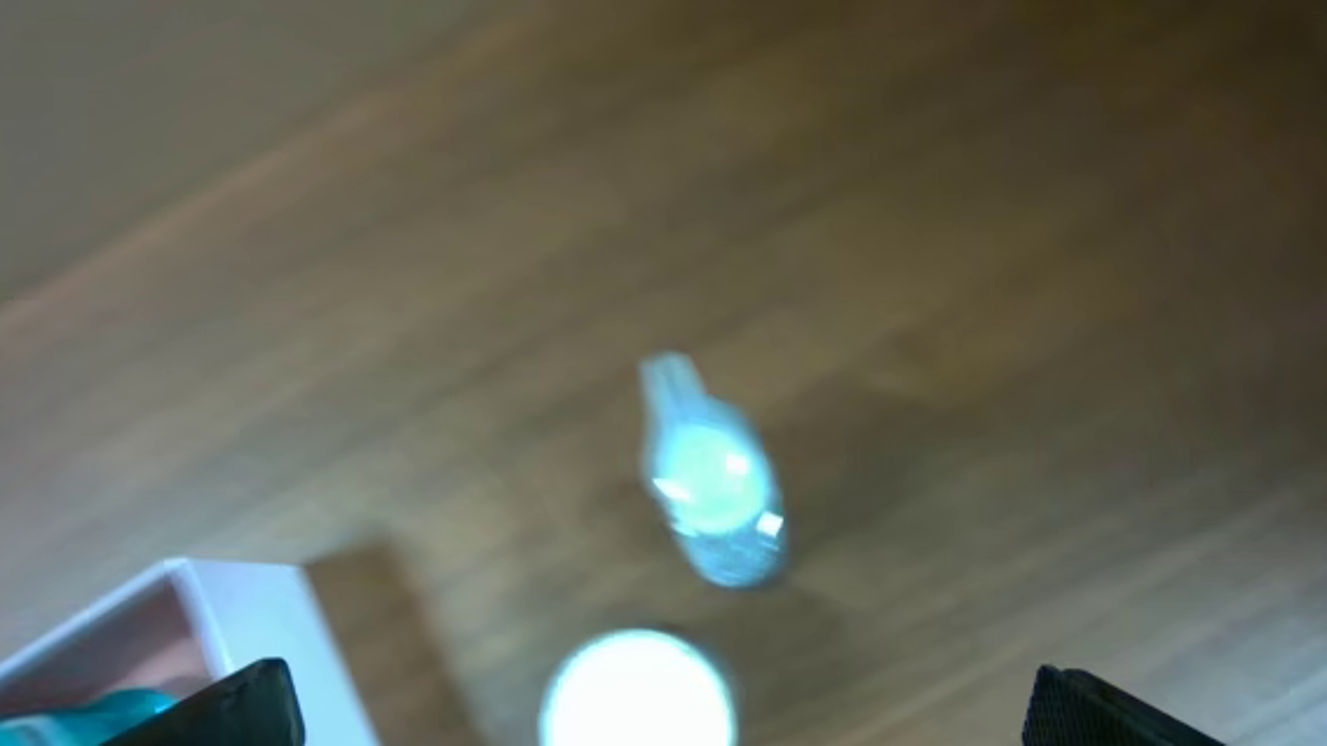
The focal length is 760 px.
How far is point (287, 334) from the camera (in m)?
0.487
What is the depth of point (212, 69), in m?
0.457
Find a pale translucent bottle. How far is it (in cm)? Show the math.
Position in the image: (706, 468)
Endpoints: (655, 496), (760, 443)
Apparent size = sqrt((760 - 655)**2 + (496 - 443)**2) = 118 px
Physical size ~ 4.1 cm
Depth = focal length * physical size / apparent size = 760 * 4.1 / 118 = 26.4 cm
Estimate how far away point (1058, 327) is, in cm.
41.7
